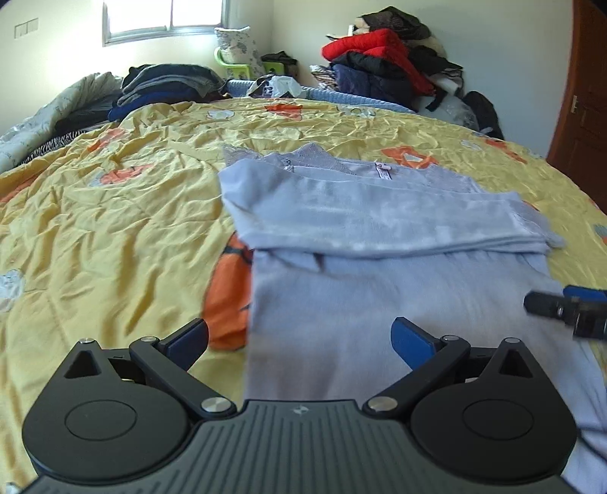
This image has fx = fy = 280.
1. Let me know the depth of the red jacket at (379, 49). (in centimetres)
Approx. 122.6cm
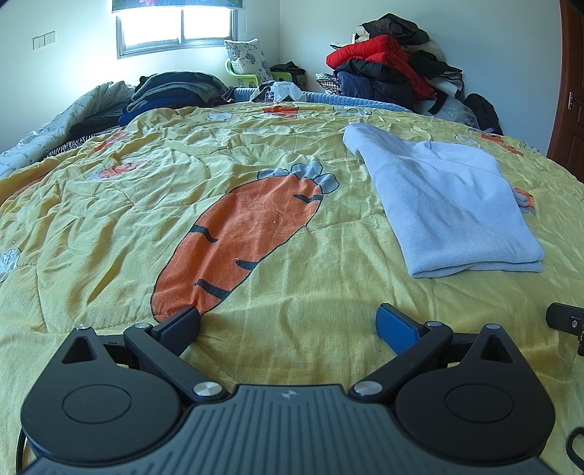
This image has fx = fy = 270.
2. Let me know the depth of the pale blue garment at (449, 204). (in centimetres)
Approx. 21.0cm
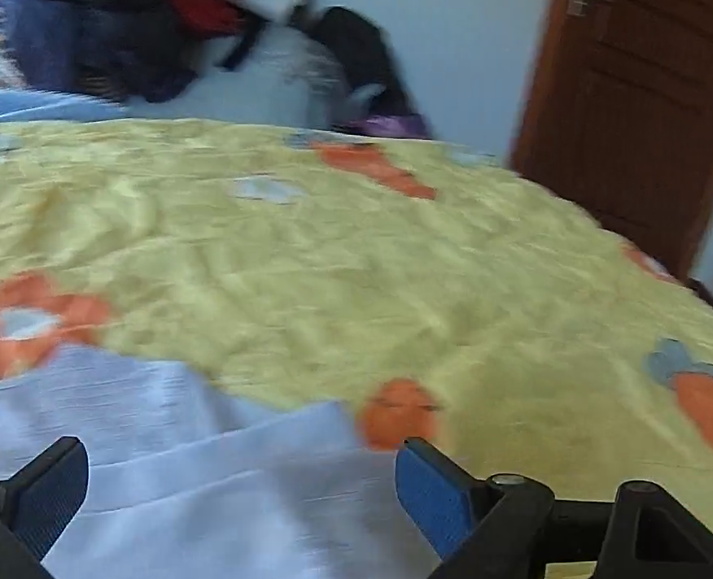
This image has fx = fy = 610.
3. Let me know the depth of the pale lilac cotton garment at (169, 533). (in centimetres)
Approx. 20.3cm
